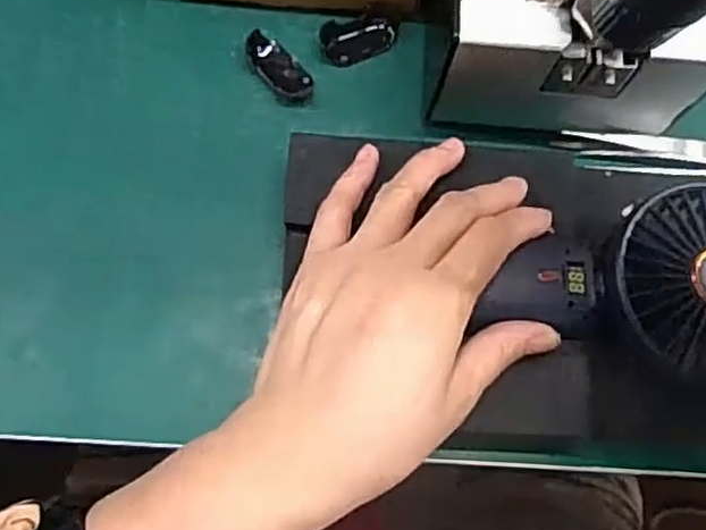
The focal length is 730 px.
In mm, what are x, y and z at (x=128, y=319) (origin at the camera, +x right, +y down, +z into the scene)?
(-110, 27, 356)

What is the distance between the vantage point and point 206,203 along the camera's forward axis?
1.244 ft

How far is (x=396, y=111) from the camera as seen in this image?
39.1cm

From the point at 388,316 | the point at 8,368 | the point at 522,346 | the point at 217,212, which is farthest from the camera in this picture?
the point at 217,212

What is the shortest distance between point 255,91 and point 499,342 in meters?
0.189

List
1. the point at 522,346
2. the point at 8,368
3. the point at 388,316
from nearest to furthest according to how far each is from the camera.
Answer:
the point at 388,316 → the point at 522,346 → the point at 8,368

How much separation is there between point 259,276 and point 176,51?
5.36 inches

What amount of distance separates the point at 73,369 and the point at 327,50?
20.8cm

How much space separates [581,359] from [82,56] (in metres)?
0.308

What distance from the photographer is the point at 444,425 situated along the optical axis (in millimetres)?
278

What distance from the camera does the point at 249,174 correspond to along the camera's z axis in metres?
0.382

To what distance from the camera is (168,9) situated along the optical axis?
0.402 metres

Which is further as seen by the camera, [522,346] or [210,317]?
[210,317]

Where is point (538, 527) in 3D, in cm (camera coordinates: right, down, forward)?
(16.0, 22.6, 62.8)

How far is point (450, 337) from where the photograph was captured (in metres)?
0.276

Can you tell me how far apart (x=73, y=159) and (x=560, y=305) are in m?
0.259

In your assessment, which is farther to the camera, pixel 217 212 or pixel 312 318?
pixel 217 212

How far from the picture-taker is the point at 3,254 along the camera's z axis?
362mm

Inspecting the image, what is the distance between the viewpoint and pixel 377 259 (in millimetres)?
290

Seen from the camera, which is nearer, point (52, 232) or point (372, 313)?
point (372, 313)

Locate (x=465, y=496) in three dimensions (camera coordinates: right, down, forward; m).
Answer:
(0.100, 0.206, 0.647)

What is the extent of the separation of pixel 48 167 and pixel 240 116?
104mm

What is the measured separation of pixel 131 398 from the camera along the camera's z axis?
0.342 m
